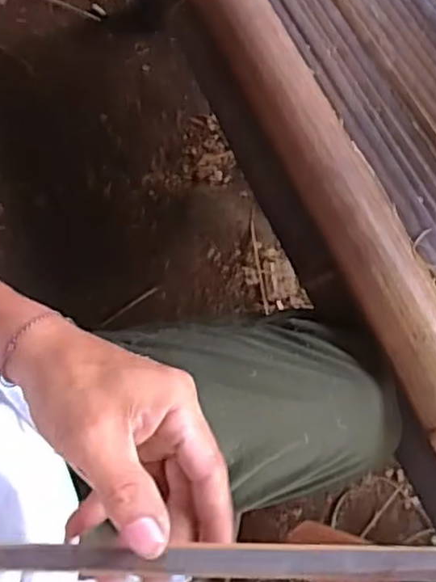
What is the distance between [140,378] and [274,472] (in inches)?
9.17

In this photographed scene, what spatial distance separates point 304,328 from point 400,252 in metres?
0.11

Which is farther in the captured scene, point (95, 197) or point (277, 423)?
point (95, 197)

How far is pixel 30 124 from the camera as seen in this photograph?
2.934 ft

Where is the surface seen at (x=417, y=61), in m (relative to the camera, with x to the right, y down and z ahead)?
(0.192, -0.221, 0.567)

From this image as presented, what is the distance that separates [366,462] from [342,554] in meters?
0.24

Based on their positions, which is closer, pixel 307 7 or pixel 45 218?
pixel 307 7

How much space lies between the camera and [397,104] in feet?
1.84

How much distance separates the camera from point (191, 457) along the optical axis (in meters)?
0.34

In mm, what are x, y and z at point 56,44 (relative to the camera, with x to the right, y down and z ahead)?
(-243, -373, 914)

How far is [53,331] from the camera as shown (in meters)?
0.35

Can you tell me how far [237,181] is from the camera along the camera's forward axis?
0.88 meters

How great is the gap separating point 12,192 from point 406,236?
56.6cm

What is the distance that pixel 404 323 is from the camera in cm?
50.7

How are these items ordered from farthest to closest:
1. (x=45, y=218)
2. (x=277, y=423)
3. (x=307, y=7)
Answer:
(x=45, y=218), (x=307, y=7), (x=277, y=423)

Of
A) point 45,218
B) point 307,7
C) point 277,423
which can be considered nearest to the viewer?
point 277,423

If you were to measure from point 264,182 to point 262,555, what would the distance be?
433mm

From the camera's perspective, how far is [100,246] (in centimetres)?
84.7

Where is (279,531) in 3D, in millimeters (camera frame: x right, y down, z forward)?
(74, 264, 772)

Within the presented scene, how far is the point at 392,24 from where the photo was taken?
22.69 inches

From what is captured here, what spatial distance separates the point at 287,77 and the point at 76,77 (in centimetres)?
46.7

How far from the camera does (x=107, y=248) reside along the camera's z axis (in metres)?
0.85
